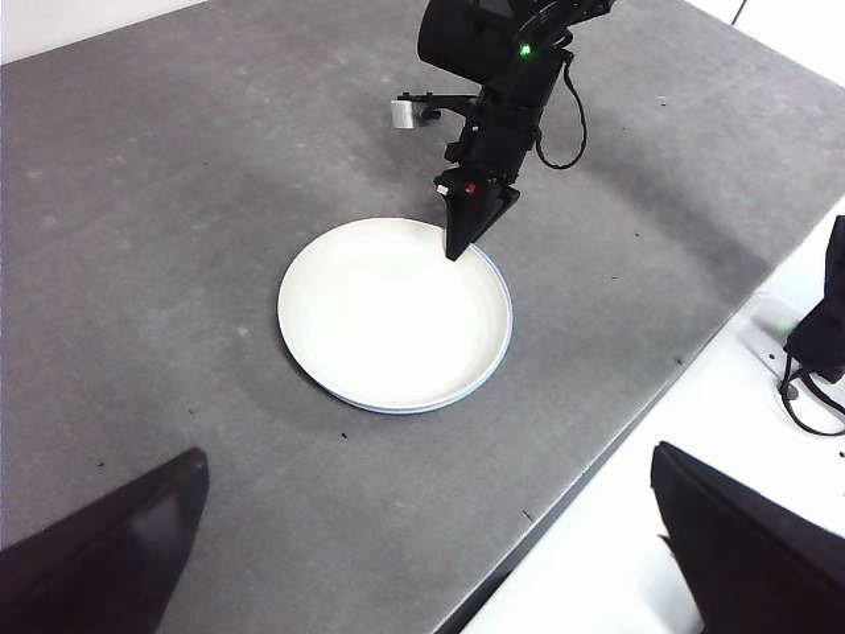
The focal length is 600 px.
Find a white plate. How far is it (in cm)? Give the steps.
Location: (400, 329)
Edge pixels: (279, 315), (511, 315)
Apparent size = 511 - 279 = 232 px
True size: about 21.3 cm
Distance from the camera = focal length * true size / apparent size = 600 * 21.3 / 232 = 55.1 cm
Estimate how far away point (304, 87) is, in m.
0.749
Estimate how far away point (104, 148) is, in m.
0.647
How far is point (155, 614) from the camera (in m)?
0.104
